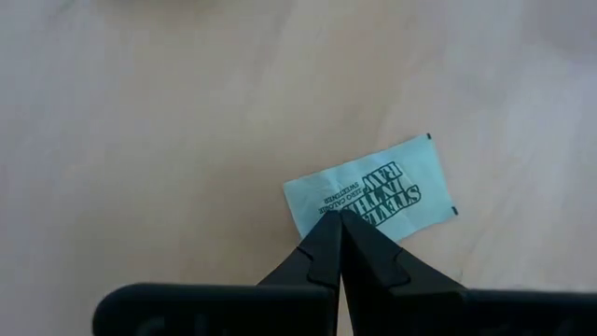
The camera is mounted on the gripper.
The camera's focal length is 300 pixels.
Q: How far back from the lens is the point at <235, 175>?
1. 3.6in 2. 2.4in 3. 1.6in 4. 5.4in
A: 1. 3.6in
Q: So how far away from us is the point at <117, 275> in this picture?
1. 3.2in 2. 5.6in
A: 1. 3.2in
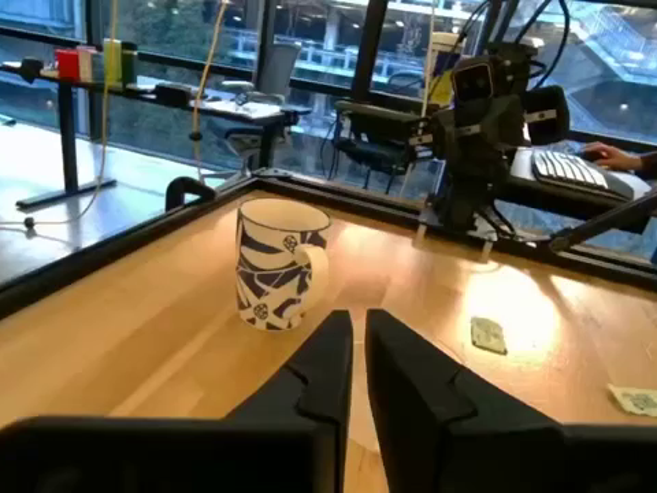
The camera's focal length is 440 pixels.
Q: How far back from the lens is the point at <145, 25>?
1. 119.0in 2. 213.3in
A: 1. 119.0in
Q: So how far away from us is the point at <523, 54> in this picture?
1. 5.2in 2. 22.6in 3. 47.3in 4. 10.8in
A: 2. 22.6in
